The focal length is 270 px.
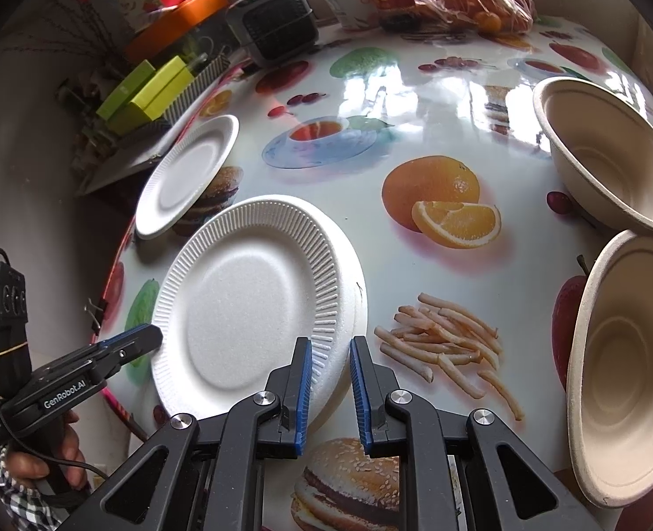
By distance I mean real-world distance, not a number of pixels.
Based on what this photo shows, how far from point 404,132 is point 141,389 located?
0.323 metres

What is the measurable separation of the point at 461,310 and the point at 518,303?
3.3cm

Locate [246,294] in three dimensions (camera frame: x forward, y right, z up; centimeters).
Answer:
(17.3, -5.3, -1.9)

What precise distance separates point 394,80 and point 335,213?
172 millimetres

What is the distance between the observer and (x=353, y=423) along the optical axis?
0.126m

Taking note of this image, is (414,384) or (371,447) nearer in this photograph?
(371,447)

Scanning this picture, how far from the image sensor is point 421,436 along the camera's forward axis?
0.059m

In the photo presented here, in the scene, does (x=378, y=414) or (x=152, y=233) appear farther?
(x=152, y=233)

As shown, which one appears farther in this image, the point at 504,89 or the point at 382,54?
the point at 382,54

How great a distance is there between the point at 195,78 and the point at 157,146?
0.170m

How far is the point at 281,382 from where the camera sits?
0.091m

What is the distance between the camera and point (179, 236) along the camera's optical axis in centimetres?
24.6

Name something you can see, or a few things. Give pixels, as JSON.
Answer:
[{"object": "paper cup", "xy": [350, 1]}, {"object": "small black heater", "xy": [274, 19]}]

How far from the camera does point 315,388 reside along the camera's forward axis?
117 mm

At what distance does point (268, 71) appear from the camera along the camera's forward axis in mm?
341

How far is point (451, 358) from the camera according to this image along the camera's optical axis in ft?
0.398

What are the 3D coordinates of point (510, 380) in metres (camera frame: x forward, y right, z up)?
(0.105, 0.093, -0.057)

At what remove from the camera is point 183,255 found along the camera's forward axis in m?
0.204
